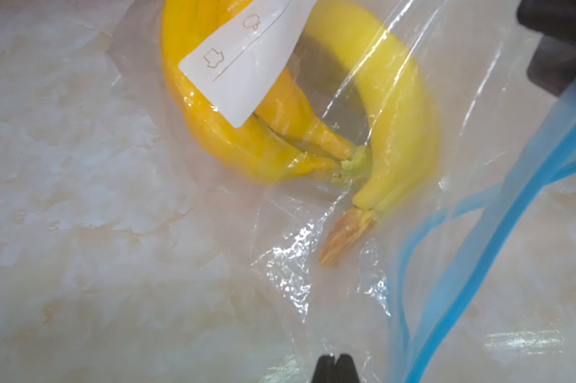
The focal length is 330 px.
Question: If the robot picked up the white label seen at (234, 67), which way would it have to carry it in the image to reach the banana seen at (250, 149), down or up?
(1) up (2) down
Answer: (2) down

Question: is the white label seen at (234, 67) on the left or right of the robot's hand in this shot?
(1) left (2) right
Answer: (1) left

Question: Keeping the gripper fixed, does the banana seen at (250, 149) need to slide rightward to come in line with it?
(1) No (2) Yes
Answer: (2) Yes

